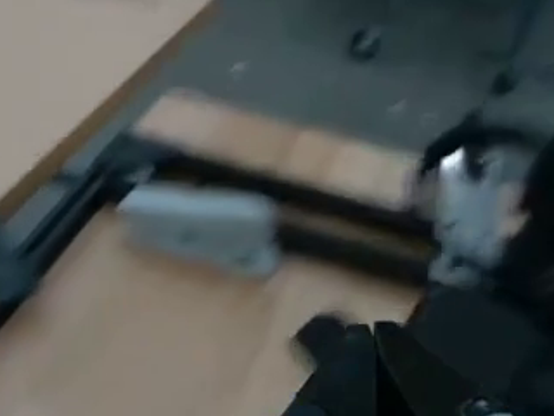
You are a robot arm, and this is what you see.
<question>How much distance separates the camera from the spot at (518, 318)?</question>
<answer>The spot at (518, 318) sits about 7.2 inches away.</answer>
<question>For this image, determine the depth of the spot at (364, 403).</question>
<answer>2.7 inches.</answer>
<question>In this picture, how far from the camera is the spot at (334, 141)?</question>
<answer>It's 22.0 inches away.</answer>
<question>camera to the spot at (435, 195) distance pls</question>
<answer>I'd estimate 19.1 inches.</answer>
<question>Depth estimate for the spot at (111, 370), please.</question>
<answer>Maybe 13.9 inches.</answer>
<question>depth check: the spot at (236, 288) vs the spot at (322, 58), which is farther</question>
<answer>That would be the spot at (322, 58).</answer>
